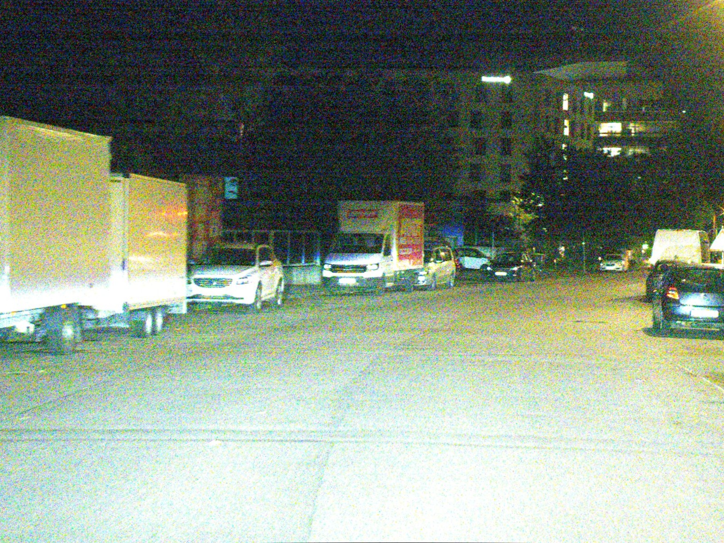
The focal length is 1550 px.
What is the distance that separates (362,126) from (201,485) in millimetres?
53049

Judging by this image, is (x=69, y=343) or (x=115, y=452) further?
(x=69, y=343)

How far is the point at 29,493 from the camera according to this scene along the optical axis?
974 cm

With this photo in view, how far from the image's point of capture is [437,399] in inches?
643

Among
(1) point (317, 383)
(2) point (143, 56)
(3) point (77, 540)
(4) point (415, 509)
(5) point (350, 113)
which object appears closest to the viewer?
(3) point (77, 540)

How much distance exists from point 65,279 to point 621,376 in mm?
7535

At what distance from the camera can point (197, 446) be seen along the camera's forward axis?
12.3m

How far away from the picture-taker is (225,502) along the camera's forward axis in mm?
9367

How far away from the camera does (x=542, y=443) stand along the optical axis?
504 inches

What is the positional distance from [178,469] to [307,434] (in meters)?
2.33

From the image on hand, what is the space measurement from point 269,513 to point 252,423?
15.9ft

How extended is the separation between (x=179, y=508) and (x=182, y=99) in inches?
1074

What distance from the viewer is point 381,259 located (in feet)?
168

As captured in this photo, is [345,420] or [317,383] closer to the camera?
[345,420]

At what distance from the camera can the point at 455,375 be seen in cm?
1948

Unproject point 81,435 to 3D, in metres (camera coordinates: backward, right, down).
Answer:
(-13.06, -2.35, 1.37)

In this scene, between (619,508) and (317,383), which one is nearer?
(619,508)

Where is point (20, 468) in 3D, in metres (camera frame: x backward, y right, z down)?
(-10.90, -2.39, 1.37)

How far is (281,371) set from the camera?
1975 centimetres

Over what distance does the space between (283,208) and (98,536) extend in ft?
168

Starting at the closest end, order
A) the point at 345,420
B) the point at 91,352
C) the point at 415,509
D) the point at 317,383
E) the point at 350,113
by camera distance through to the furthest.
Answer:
the point at 415,509, the point at 345,420, the point at 317,383, the point at 91,352, the point at 350,113

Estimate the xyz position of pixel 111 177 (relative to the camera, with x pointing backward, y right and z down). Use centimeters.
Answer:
(-2310, -373, -139)

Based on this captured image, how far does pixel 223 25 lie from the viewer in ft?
117
